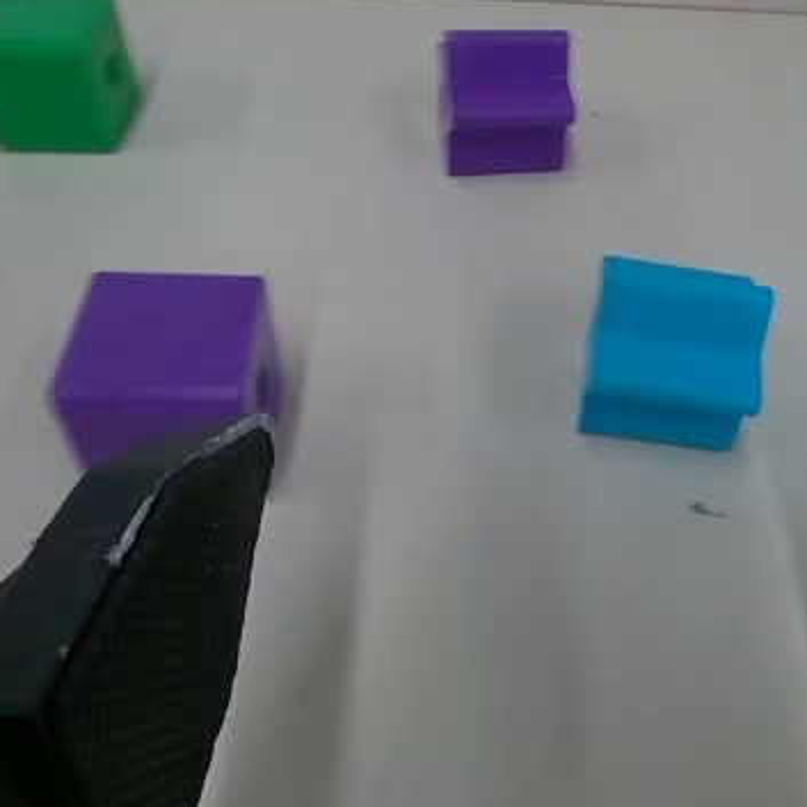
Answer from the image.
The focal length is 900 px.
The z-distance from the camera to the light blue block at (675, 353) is 16.1cm.
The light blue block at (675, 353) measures 3.1cm across.
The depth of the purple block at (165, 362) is 14.1cm.
